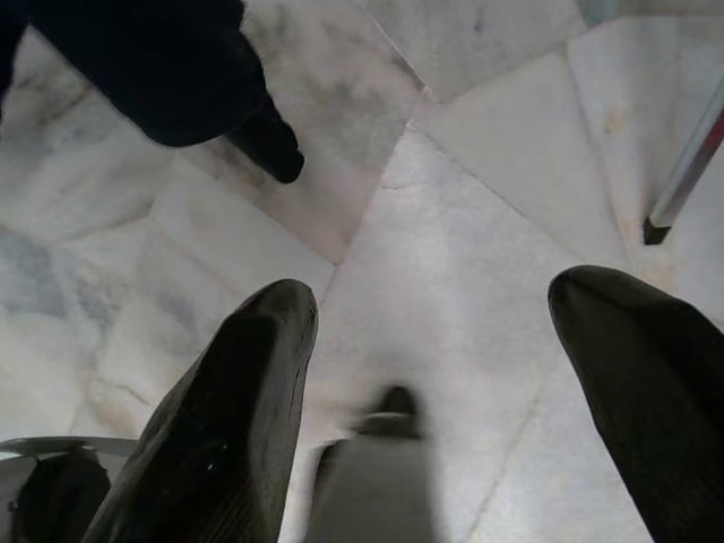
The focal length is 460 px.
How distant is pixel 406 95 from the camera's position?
2.182 feet

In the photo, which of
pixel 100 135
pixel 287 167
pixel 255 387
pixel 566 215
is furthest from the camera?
pixel 100 135

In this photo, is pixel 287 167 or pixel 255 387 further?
pixel 287 167

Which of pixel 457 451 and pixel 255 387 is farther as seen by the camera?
pixel 457 451

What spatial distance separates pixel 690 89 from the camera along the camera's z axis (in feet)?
2.02

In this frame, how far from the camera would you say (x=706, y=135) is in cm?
45.4

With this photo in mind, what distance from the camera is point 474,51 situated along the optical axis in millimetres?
658

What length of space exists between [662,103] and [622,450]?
2.298 ft

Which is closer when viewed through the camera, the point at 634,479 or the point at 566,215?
the point at 634,479

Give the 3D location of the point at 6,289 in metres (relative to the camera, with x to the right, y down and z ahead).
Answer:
(-0.583, 0.034, 0.739)

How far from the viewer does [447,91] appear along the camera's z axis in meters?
0.66

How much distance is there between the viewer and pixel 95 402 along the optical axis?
2.267 feet

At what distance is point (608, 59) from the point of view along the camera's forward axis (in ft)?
2.08

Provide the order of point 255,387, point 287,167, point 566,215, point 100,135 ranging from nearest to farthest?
point 255,387
point 287,167
point 566,215
point 100,135

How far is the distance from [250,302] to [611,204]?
648 mm

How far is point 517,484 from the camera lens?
598mm

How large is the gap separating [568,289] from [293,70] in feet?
2.26

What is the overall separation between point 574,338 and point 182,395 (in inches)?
2.91

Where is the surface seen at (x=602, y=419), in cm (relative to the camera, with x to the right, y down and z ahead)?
(4.3, 2.7, 8.3)

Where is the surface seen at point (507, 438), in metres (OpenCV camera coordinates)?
(0.188, 0.225, 0.605)

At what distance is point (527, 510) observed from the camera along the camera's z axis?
0.59 meters

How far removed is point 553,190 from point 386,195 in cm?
23.0

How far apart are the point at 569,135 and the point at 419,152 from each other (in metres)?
0.21
